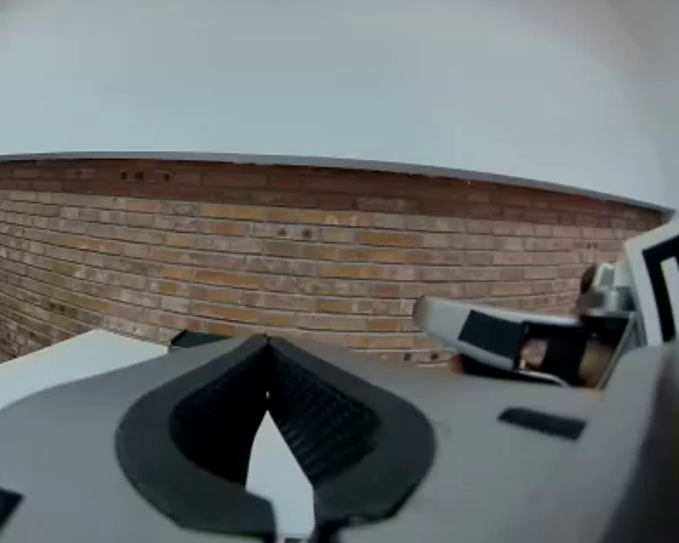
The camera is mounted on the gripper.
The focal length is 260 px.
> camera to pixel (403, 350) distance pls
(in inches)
38.9
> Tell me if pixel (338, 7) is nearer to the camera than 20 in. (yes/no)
no
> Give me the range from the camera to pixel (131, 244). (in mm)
769
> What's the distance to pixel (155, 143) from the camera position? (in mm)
625
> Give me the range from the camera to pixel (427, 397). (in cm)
7.5
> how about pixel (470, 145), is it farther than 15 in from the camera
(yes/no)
yes
